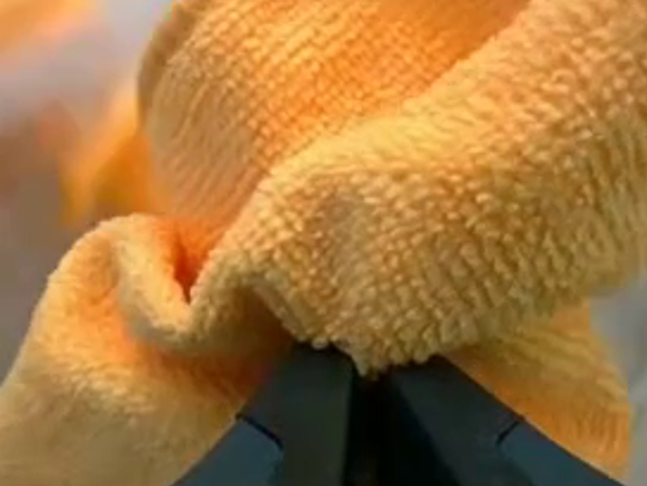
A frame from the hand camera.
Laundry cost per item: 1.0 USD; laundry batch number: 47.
Checking: how far is the spot at (258, 36) from my camera right now?
Answer:
about 11.3 cm
What's the depth to the spot at (529, 44)?
Answer:
about 9.7 cm
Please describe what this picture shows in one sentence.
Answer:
The picture shows a close-up view of a bunched, textured towel with the tips of a gripper at its lower edge.
Please report the distance between the lens and the orange towel seen at (346, 329).
Answer:
about 9.3 cm
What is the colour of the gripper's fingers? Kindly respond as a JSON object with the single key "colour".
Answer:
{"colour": "black"}
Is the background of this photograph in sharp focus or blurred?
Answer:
The background is blurred.
Estimate the distance between the camera and the spot at (308, 456).
Answer:
about 6.7 cm
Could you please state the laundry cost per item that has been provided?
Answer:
The laundry cost per item is 1.0 USD.
